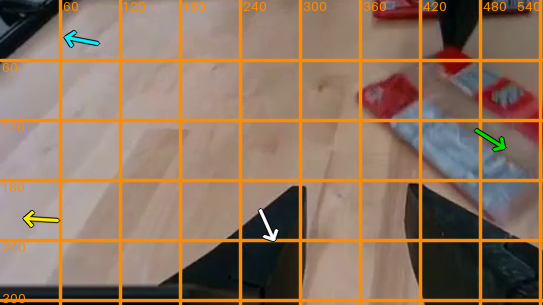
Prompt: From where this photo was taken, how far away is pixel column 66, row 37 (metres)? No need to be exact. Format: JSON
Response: {"result_m": 0.60}

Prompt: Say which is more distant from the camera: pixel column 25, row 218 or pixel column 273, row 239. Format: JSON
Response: {"result": "pixel column 25, row 218"}

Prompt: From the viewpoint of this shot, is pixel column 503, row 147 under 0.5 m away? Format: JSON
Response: {"result": true}

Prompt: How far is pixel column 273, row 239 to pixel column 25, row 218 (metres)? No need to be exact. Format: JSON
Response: {"result_m": 0.37}

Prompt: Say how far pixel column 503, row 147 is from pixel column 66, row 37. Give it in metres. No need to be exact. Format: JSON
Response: {"result_m": 0.59}

